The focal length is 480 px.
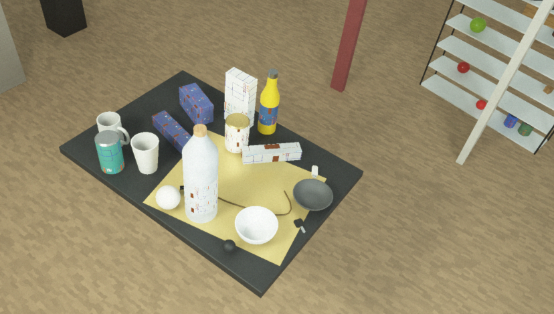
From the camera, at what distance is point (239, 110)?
60.18 inches

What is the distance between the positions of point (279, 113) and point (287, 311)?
3.830 feet

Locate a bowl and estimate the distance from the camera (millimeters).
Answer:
[312, 194], 1406 millimeters

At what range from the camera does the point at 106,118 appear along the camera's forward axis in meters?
1.437

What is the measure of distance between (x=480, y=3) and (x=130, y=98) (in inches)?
77.05

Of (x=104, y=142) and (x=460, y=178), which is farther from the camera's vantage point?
(x=460, y=178)

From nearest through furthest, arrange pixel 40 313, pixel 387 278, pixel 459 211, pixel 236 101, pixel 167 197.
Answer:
pixel 167 197
pixel 236 101
pixel 40 313
pixel 387 278
pixel 459 211

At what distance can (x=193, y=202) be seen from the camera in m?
1.238

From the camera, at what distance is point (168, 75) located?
2788mm

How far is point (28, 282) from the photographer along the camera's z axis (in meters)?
1.821

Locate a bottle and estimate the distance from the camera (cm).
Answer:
[269,104], 147.9 cm

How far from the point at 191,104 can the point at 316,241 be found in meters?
0.892

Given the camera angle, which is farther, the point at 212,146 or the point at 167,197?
the point at 167,197

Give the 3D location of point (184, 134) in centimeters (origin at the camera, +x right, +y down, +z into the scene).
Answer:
(-28.6, -6.8, 147.4)

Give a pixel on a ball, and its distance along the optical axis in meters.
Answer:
[168, 197], 1.274 meters

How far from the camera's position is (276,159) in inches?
58.32

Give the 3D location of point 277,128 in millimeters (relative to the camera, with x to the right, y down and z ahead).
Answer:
(1, -96, 1597)

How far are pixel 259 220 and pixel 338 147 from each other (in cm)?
128.1

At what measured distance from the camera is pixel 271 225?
1.291 m

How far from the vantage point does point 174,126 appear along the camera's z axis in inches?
58.89
